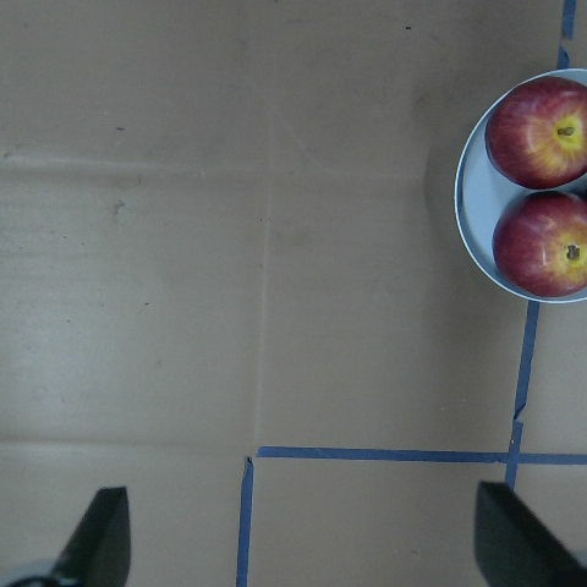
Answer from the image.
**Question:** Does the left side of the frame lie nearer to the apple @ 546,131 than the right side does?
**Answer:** no

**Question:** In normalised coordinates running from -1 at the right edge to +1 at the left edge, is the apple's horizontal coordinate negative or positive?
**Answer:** negative

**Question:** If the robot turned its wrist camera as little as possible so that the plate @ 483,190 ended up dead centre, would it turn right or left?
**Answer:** right

